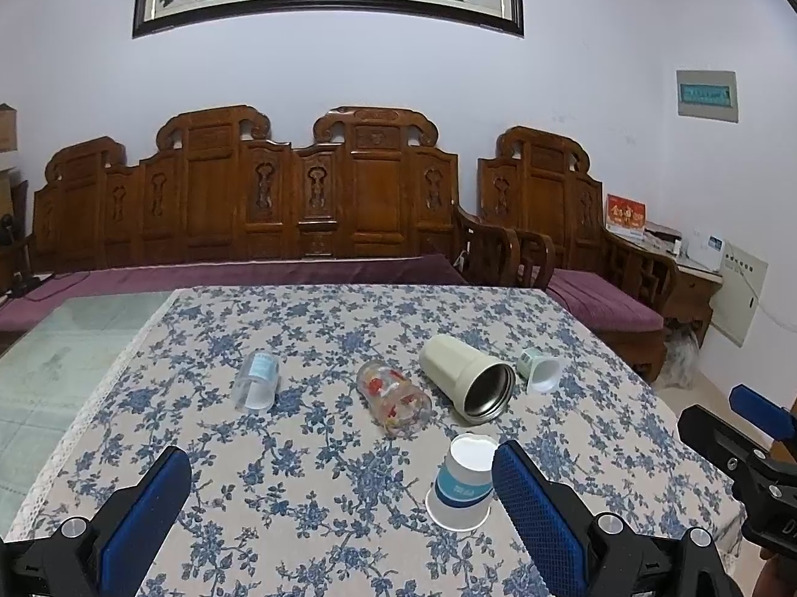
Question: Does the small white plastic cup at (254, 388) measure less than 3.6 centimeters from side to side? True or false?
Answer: false

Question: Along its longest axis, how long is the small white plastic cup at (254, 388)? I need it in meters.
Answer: 0.087 meters

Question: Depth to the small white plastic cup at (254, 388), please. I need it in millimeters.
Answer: 476 millimeters

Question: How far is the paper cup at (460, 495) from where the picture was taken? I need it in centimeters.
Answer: 31.4 centimeters

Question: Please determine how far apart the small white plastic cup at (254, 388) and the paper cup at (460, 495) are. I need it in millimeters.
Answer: 289 millimeters

